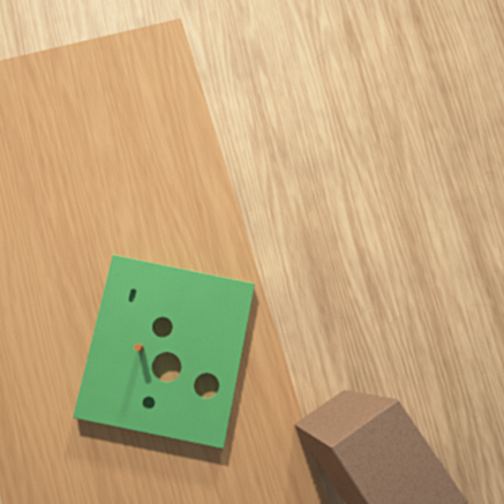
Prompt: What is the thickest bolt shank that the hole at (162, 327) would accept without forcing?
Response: ~0.6 inches

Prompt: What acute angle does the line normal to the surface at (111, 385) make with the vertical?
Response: ~0 deg

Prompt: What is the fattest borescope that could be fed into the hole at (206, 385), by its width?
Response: ~0.8 inches

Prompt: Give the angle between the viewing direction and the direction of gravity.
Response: ~14 deg

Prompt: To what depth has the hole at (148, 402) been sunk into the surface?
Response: ~0.4 inches

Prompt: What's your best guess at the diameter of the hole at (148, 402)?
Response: ~0.4 inches

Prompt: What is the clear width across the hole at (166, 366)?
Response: ~0.9 inches

